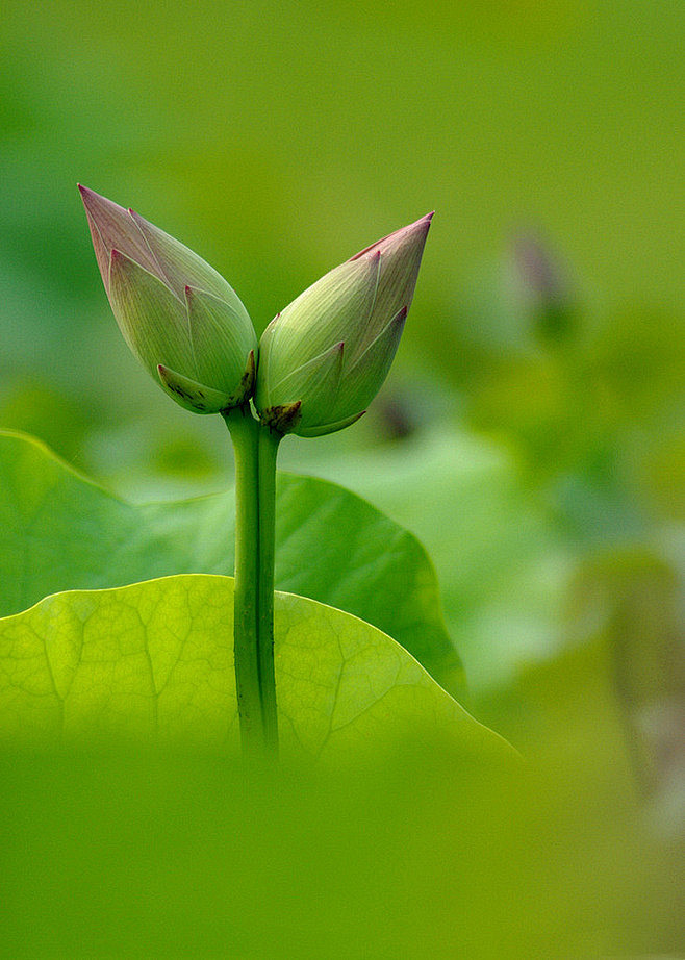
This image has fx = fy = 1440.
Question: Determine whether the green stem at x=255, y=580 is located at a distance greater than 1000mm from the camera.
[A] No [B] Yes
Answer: [A] No

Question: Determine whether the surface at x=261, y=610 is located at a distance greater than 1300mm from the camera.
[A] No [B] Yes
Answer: [A] No

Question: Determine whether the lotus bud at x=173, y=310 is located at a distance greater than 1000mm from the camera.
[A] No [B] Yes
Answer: [A] No

